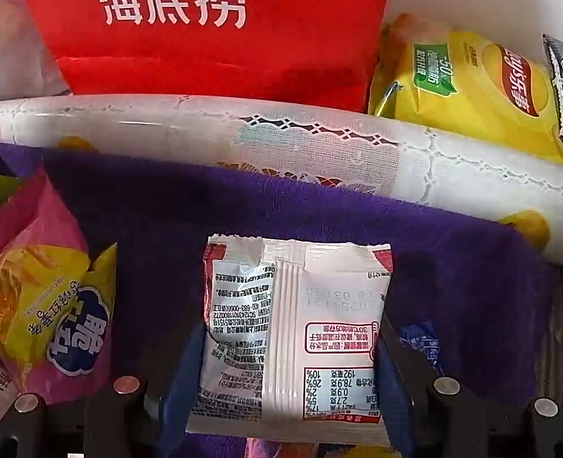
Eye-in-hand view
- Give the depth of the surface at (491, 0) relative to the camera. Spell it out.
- nineteen centimetres
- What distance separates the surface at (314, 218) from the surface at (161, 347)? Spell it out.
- nine centimetres
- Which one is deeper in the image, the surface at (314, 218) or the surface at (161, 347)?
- the surface at (314, 218)
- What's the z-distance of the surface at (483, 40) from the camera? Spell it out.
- twenty centimetres
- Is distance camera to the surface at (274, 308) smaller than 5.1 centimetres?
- nope
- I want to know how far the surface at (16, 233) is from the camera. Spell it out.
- twelve centimetres
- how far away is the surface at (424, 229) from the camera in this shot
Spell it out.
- fifteen centimetres
